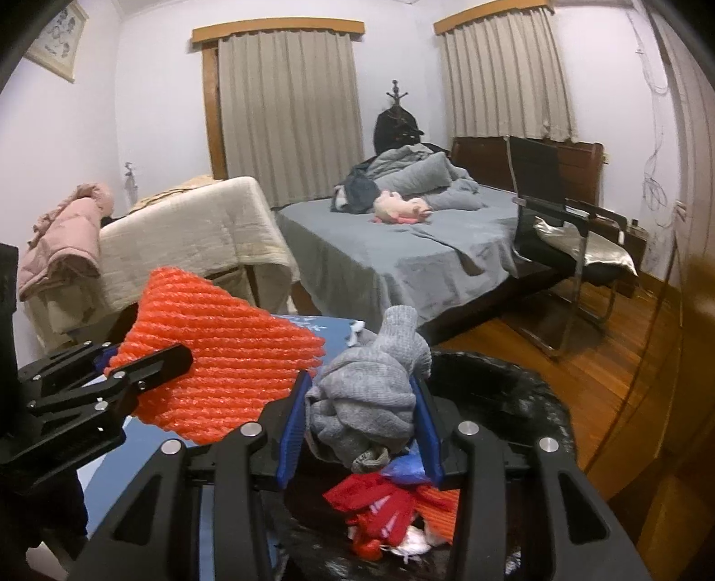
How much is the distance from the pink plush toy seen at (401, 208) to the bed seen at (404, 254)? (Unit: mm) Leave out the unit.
404
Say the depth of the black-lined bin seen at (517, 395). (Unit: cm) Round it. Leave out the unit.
29
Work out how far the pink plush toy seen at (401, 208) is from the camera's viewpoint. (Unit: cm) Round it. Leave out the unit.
128
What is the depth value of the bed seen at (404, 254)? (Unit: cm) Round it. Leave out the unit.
97
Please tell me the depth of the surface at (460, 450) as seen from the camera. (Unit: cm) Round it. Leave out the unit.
7
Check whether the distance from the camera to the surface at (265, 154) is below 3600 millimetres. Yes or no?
Yes
